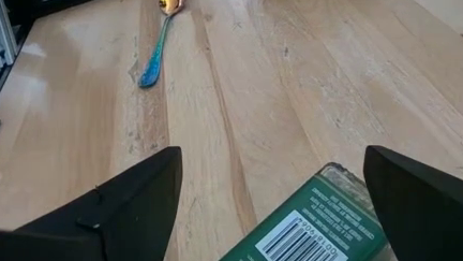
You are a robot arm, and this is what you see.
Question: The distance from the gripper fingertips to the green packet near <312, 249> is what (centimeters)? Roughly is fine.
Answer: approximately 5 cm

